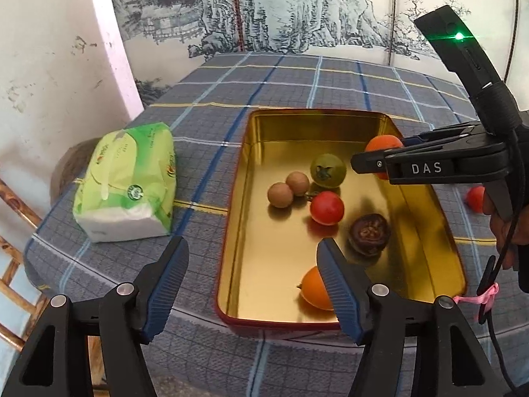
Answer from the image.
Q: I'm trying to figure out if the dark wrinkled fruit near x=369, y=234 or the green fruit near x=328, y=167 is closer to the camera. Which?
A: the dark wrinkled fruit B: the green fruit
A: A
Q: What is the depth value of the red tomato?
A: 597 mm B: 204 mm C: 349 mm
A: B
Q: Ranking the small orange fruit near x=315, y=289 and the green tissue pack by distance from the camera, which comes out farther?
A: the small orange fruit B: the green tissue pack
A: B
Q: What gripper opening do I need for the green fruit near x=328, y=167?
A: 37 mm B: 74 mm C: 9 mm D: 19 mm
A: A
